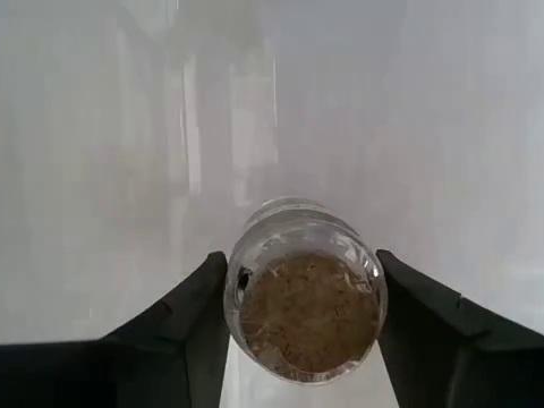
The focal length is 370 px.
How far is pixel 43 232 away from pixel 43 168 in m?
0.031

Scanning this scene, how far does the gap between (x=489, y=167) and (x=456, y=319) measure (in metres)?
0.132

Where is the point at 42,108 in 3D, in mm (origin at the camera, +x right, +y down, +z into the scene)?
(-108, -45, 171)

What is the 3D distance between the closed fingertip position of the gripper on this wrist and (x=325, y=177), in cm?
7.2

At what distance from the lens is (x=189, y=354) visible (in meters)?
0.062

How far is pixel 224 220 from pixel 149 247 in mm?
38

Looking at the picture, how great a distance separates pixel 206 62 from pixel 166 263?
0.096 meters

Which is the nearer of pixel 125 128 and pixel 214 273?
pixel 214 273

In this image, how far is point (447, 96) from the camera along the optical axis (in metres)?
0.171

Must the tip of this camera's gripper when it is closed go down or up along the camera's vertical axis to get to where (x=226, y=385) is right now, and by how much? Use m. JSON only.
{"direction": "down", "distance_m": 0.069}

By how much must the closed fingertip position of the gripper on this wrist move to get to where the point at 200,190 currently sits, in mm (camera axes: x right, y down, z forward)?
(-43, -25, 64)

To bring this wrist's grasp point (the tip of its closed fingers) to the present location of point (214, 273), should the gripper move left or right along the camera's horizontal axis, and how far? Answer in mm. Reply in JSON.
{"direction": "left", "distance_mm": 23}

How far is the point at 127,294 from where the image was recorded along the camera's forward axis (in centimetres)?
17.5

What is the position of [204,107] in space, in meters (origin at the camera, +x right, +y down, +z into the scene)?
(-0.031, -0.045, 0.171)

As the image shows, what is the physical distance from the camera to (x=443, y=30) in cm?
17.0

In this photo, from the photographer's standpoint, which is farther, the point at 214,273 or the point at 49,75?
the point at 49,75

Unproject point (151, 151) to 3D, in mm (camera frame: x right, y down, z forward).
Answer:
(-57, -25, 172)

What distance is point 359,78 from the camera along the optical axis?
0.171 metres

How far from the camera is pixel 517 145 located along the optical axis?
0.172 m

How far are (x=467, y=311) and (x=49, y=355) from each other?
0.067 metres

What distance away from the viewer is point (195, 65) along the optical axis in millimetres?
170

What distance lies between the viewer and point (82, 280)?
0.175 metres

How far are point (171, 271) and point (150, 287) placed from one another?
0.51 inches

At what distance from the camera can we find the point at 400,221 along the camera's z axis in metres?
0.174
